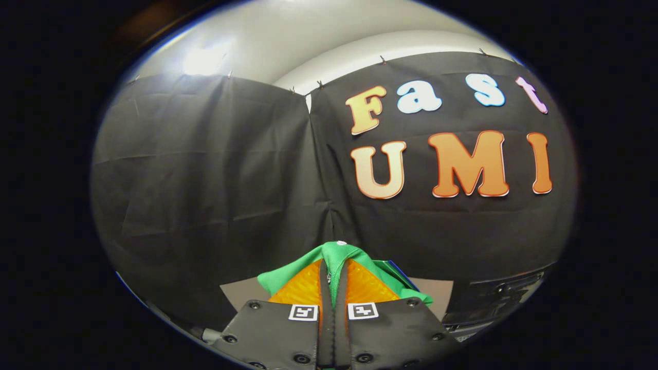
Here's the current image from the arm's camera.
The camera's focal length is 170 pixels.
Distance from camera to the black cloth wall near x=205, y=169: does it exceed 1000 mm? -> No.
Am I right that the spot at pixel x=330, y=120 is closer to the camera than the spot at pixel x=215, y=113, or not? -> No.
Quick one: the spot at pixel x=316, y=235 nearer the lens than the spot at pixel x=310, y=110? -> Yes.
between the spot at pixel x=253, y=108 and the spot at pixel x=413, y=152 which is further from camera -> That would be the spot at pixel x=253, y=108.
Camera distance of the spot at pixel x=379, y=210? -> I'd say 996 mm.
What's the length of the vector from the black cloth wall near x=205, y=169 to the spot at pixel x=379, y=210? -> Around 1049 mm, point to point.
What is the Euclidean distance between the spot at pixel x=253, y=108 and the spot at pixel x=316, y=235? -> Roughly 1141 mm.
